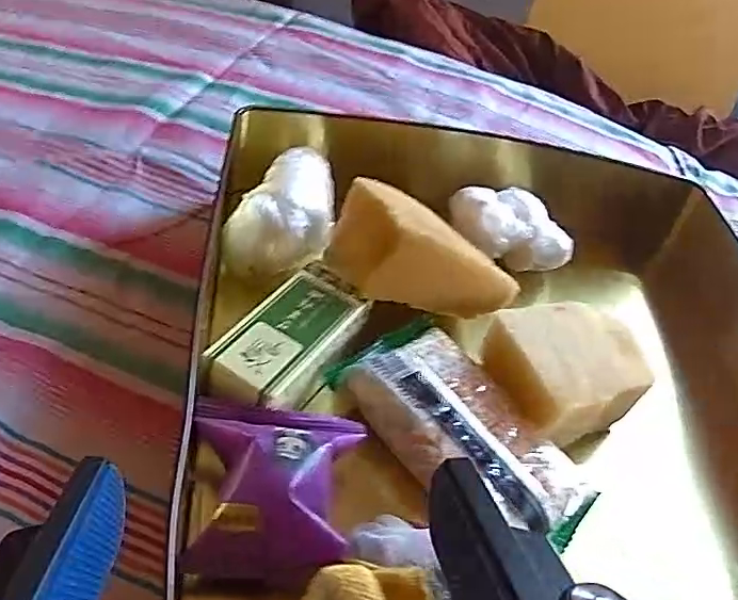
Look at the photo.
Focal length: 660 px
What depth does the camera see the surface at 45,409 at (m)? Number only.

0.221

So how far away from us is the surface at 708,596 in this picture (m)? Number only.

0.227

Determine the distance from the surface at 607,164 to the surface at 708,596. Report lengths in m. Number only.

0.227

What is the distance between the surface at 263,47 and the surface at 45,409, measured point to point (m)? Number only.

0.336

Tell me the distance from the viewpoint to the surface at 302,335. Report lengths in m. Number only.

0.232

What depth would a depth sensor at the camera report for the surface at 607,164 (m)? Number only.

0.342

